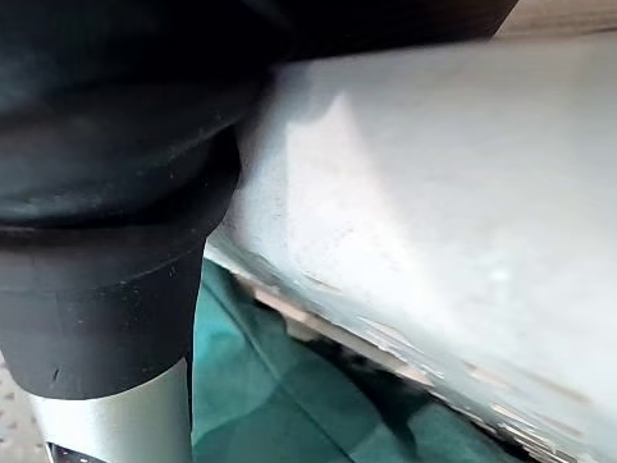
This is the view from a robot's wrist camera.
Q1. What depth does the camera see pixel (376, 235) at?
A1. Roughly 5.2 centimeters.

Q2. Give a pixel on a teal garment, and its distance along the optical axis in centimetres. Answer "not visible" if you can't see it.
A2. (306, 457), 10.5 centimeters

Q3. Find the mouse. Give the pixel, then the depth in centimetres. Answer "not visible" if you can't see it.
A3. not visible

